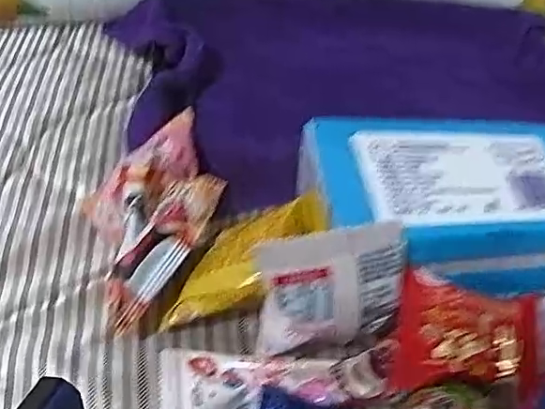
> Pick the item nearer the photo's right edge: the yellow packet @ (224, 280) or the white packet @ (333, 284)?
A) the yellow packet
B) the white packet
B
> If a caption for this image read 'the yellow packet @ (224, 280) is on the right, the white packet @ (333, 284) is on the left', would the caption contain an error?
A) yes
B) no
A
